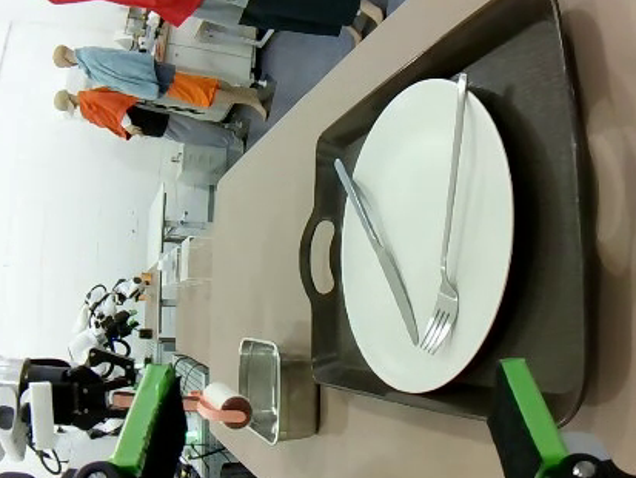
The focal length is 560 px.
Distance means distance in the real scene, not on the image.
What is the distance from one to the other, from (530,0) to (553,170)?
123 millimetres

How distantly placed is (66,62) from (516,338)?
4.369 metres

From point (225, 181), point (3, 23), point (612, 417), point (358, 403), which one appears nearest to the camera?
point (612, 417)

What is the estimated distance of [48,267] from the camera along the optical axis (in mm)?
4279

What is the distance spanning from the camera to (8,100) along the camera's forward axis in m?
4.072

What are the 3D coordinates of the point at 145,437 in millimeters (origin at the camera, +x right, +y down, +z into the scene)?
(-36, 41, 107)

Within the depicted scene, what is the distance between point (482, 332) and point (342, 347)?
0.268 metres

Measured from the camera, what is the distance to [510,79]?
389 millimetres

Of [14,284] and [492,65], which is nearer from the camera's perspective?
[492,65]

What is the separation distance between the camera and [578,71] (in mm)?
328

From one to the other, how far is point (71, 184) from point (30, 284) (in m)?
0.909

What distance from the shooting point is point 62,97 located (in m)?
4.312

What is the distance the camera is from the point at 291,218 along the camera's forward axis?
32.14 inches

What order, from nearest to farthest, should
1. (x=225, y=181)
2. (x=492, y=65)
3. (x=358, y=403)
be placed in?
(x=492, y=65), (x=358, y=403), (x=225, y=181)

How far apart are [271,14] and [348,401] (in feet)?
6.831

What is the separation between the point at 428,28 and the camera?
0.505 metres

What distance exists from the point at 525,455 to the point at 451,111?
36.3 centimetres

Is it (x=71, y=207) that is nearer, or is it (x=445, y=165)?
(x=445, y=165)

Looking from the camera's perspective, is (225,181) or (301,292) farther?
(225,181)

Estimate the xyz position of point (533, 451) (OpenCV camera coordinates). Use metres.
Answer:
(0.042, 0.042, 0.099)

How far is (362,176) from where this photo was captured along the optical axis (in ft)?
1.832

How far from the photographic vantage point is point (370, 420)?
1.800 feet

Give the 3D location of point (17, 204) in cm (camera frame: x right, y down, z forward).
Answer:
(-247.6, -27.3, 414.0)
